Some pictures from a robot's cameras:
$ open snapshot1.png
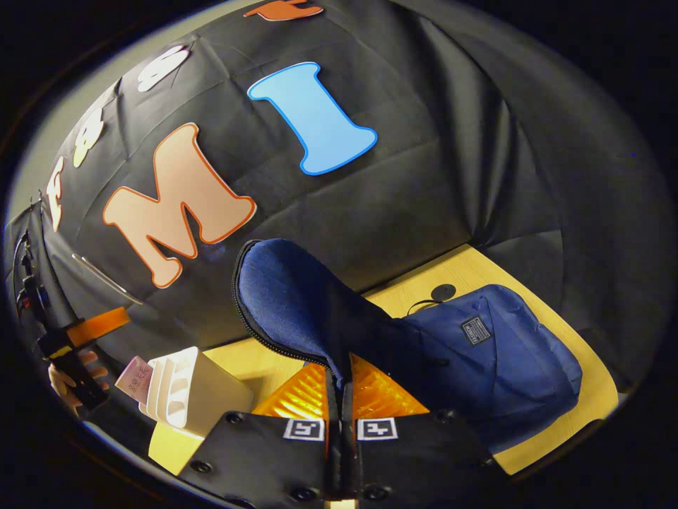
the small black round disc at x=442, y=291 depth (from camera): 43 cm
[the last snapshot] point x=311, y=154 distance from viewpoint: 37 cm
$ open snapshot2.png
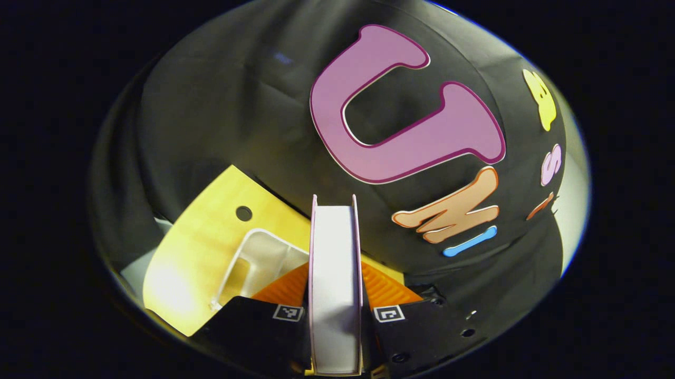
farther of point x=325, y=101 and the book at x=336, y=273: Point x=325, y=101
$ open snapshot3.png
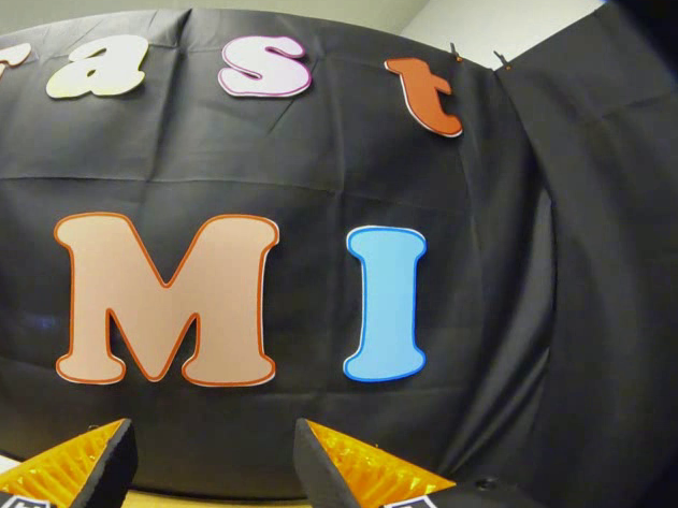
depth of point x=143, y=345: 43 cm
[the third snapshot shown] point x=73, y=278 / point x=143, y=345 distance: 16 cm
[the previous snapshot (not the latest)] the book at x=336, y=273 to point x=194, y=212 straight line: 46 cm
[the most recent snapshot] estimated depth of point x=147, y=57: 49 cm
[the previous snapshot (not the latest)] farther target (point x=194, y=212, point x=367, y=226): Point x=367, y=226
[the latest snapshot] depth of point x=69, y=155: 43 cm
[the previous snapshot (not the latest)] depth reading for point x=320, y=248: 12 cm
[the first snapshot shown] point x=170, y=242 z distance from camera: 41 cm
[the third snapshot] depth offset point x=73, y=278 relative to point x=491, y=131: -36 cm
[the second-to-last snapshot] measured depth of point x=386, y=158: 26 cm
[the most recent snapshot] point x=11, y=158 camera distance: 39 cm
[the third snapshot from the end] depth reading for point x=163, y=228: 39 cm
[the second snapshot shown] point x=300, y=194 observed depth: 47 cm
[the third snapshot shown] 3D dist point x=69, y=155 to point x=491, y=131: 91 cm
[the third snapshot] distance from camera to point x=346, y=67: 65 cm
